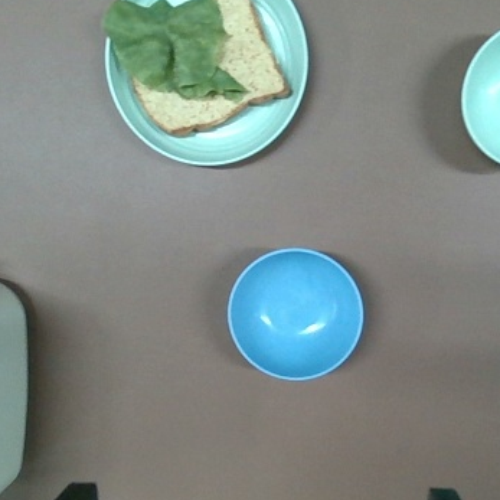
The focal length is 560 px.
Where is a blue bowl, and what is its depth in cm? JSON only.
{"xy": [296, 309], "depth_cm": 60.6}
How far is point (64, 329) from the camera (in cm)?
62.5
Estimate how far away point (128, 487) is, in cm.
65.7
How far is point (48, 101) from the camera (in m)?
0.579
